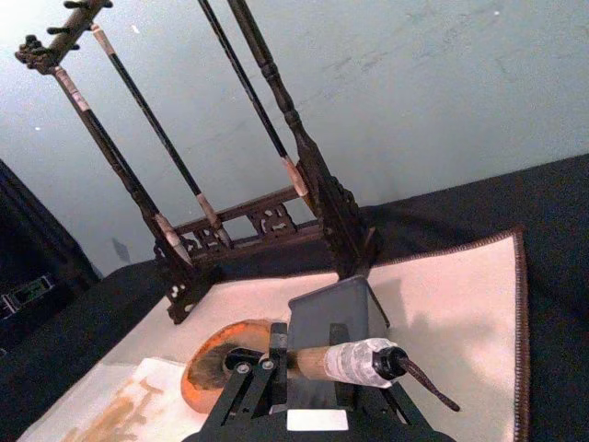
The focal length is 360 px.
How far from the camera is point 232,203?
622mm

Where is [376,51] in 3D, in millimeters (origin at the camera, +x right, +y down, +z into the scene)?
(91, -184, 388)

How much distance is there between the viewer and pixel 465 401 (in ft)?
0.634

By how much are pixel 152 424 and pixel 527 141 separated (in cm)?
44.7

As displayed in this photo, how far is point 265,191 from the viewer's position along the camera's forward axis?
572 mm

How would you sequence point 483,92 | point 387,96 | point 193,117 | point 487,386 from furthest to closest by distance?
point 193,117 > point 387,96 > point 483,92 > point 487,386

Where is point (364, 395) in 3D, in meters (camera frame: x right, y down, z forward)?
(0.025, 0.061, 0.126)

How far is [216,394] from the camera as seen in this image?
0.276m

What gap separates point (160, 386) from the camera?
35.0 centimetres

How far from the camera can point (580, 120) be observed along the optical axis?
337 mm

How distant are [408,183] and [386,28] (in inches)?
7.05

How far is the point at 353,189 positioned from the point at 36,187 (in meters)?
0.887

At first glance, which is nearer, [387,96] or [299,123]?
[299,123]

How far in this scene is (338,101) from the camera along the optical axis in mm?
438

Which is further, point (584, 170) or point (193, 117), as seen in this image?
point (193, 117)

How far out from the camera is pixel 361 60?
1.315 feet

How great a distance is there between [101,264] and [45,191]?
0.242m
